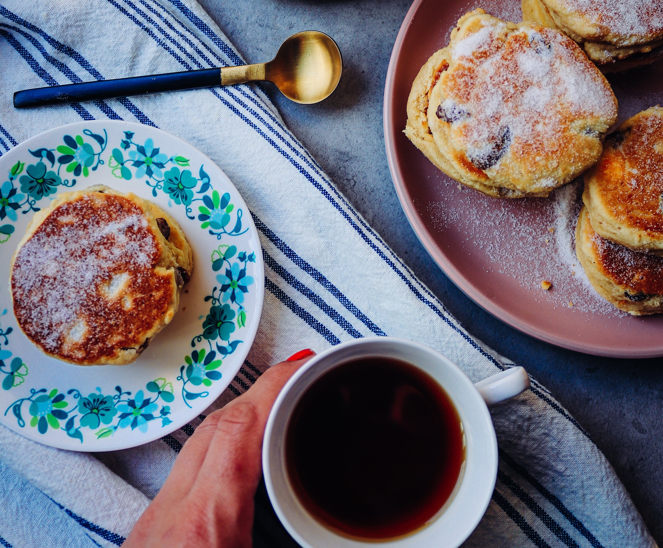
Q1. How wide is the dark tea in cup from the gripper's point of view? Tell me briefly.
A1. 70 millimetres, roughly.

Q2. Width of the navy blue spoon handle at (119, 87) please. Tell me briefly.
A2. Around 7 millimetres, I'd say.

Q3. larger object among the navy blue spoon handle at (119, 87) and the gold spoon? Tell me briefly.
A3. The gold spoon is the larger one.

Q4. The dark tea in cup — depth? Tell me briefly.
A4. Close to 259 millimetres.

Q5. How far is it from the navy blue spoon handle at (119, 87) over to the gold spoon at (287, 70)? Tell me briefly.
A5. About 76 millimetres, straight-line.

